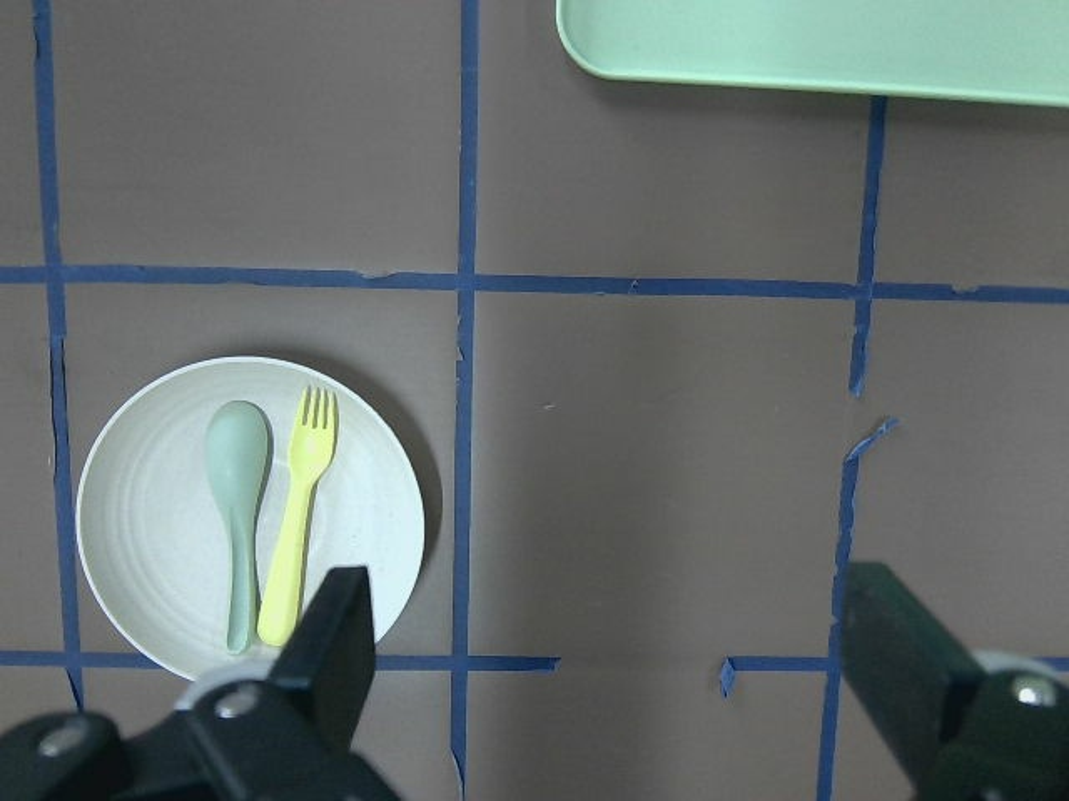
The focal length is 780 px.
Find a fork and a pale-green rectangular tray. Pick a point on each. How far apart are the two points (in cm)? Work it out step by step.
Fork: at (313, 438), depth ≈ 45.8 cm
Pale-green rectangular tray: at (999, 50), depth ≈ 45.4 cm
Difference across the image ≈ 46.1 cm
Depth difference = 45.8 - 45.4 = 0.4 cm
Total distance = √(difference across the image² + depth difference²) = √(46.1² + 0.4²) = 46.1 cm
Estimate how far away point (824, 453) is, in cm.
48.0
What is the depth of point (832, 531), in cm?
48.6
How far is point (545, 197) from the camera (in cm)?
45.5
